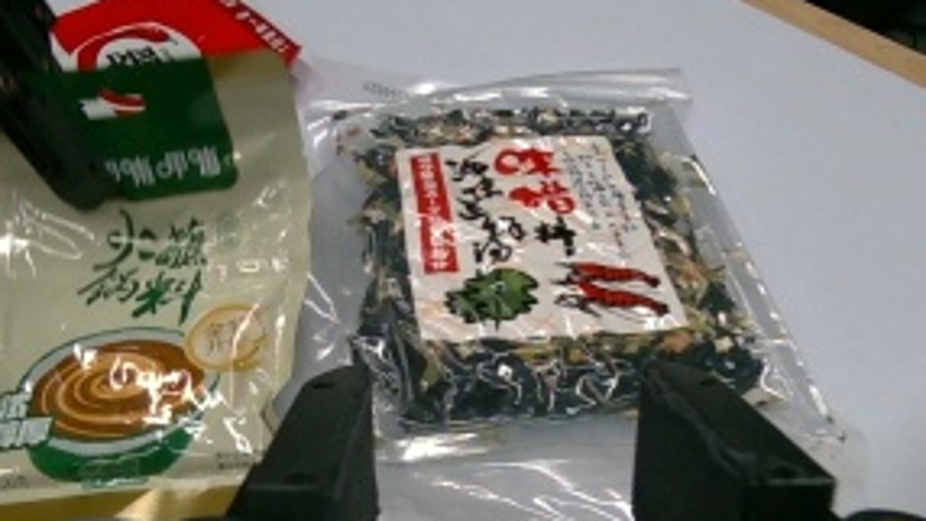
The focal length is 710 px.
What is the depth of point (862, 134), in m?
0.355
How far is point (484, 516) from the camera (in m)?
0.226
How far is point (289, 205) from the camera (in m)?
0.285
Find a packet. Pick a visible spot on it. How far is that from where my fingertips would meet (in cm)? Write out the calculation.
Where the fingertips would meet: at (501, 410), depth ≈ 11.2 cm
Packet: at (131, 338), depth ≈ 24.9 cm
Ahead = object depth - fingertip depth = 24.9 - 11.2 = 13.7 cm
Right of the fingertips ≈ -12.0 cm
Down from the fingertips ≈ -1.8 cm
Total distance = √(ahead² + right² + down²) = √(13.7² + (-12.0)² + (-1.8)²) = 18.3 cm
